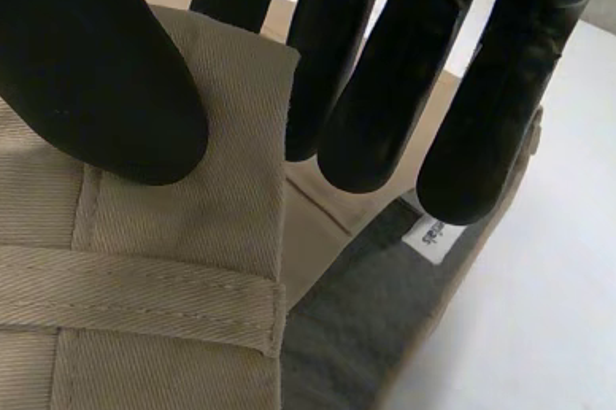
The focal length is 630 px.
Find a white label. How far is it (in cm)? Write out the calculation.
Location: (429, 235)
Opposite edges: (416, 222), (450, 247)
Size in the image = sqrt((450 - 416)**2 + (247 - 222)**2) = 42 px
Physical size ~ 1.6 cm
Depth = focal length * physical size / size in the image = 630 * 1.6 / 42 = 24.0 cm
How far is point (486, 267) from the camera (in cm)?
25.1
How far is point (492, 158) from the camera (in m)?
0.113
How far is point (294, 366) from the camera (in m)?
0.191
